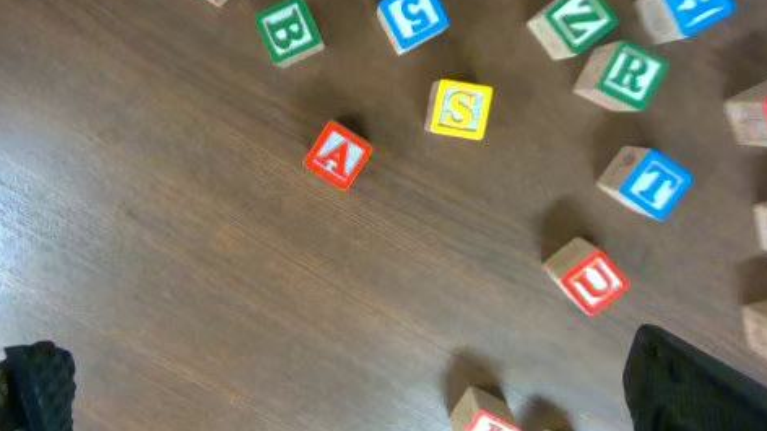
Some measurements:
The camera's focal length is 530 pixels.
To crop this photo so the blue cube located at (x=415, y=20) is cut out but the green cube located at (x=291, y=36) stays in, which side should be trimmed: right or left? right
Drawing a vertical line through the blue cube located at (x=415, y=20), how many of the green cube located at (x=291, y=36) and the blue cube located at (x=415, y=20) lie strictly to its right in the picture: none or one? none
